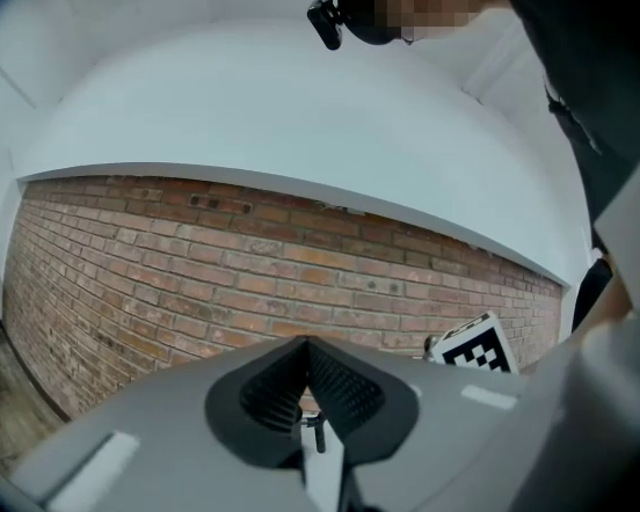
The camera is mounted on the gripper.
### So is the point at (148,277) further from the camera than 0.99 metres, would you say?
No

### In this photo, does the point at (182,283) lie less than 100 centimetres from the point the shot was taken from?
Yes

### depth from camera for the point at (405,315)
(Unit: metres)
Roughly 0.557 metres

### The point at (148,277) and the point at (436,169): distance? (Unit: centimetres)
Roughly 104.3 centimetres

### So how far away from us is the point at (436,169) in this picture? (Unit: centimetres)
Roughly 52.5 centimetres

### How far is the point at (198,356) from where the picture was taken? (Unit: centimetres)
Roughly 41.7 centimetres

